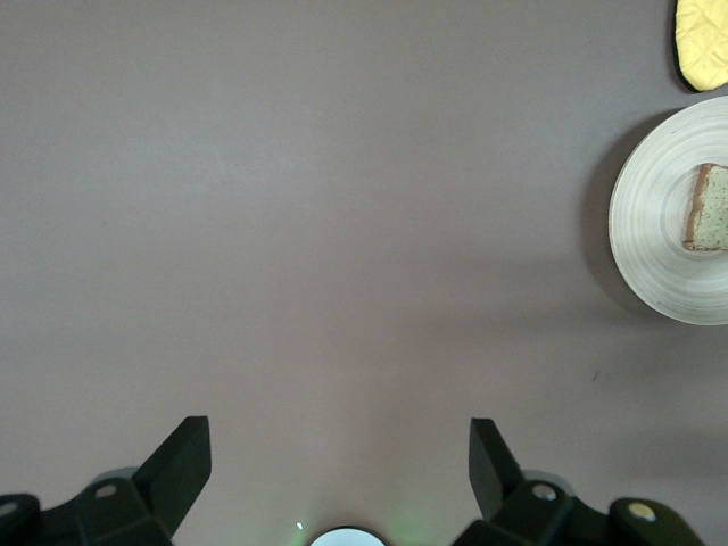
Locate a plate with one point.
655,226
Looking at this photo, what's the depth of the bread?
0.584 meters.
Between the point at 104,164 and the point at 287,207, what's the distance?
0.263 meters.
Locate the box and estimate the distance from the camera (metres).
I don't see the box anywhere in the frame.
